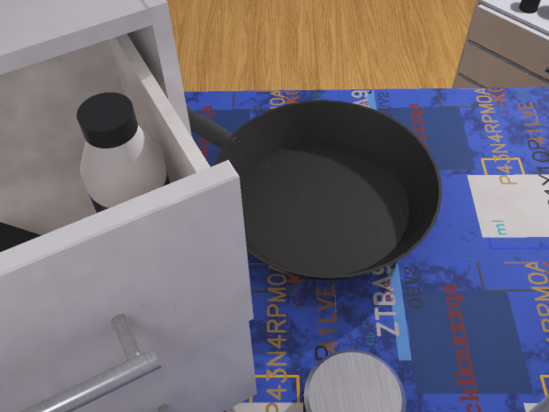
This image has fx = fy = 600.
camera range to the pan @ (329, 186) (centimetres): 68
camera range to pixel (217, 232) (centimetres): 30
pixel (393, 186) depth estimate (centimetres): 67
